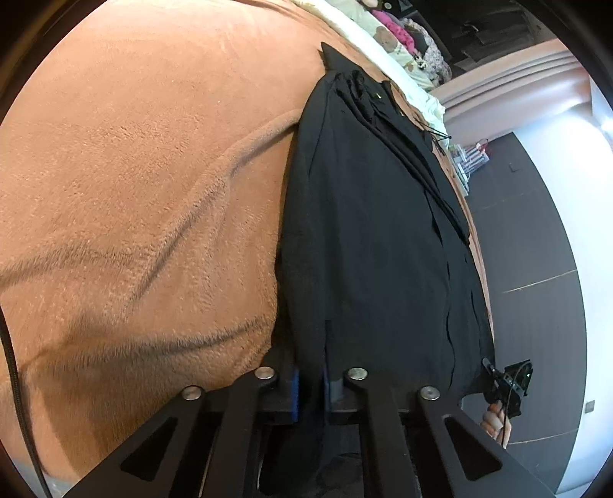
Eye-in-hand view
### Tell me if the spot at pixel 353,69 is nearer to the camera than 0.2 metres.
No

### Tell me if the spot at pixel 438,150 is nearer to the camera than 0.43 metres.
No

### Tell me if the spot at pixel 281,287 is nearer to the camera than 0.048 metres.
No

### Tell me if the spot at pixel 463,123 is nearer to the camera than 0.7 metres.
No

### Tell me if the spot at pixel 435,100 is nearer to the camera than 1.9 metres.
Yes

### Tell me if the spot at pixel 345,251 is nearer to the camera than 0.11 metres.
No

